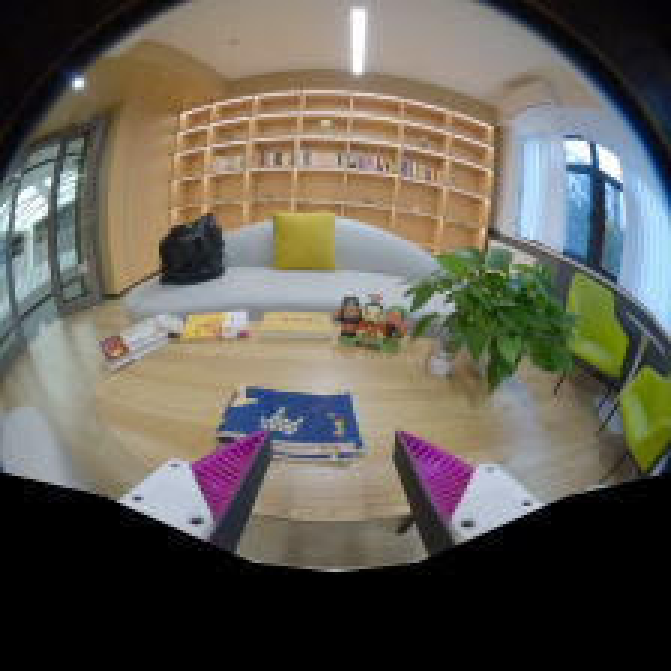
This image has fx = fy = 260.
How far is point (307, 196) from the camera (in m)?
2.736
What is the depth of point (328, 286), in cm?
131.2
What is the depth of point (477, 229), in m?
2.765
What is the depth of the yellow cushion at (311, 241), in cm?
157.3
